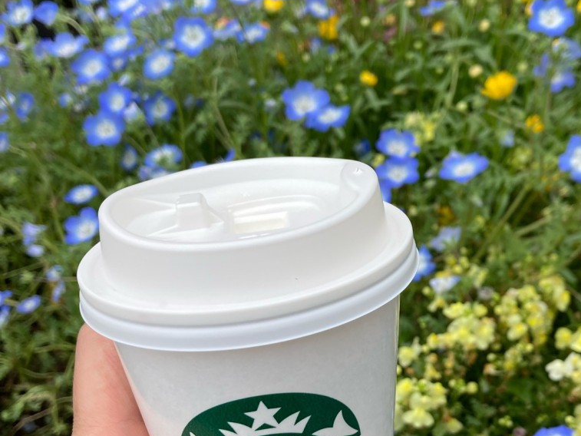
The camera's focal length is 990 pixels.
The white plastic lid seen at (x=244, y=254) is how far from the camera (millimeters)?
In this image, the depth of the white plastic lid seen at (x=244, y=254) is roughly 237 mm.
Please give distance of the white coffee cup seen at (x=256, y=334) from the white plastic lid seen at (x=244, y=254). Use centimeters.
The 3D distance between the white coffee cup seen at (x=256, y=334) and the white plastic lid seen at (x=244, y=254) comes to 2.0 cm.
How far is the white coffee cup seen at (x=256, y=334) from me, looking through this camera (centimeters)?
From the viewpoint of this photo, the white coffee cup seen at (x=256, y=334) is 23.8 cm away.
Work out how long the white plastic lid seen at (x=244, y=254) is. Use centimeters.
Measured end to end, the white plastic lid seen at (x=244, y=254) is approximately 8.4 cm.
